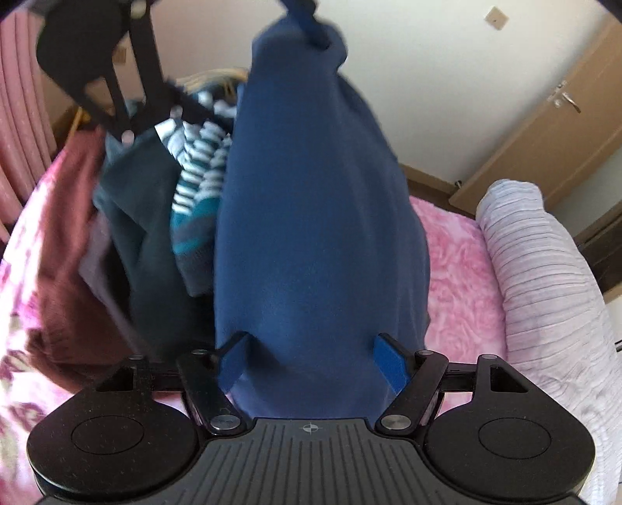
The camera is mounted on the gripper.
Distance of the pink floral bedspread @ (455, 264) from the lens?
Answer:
0.448 m
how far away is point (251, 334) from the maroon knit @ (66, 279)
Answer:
0.202 m
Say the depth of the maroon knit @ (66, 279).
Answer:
0.186 m
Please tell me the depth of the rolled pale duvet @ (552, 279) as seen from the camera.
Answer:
0.370 m
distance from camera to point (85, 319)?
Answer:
0.182 m
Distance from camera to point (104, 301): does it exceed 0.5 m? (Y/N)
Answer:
N
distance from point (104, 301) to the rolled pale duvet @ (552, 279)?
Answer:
0.599 m
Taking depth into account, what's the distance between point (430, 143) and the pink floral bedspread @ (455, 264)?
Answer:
0.938 m
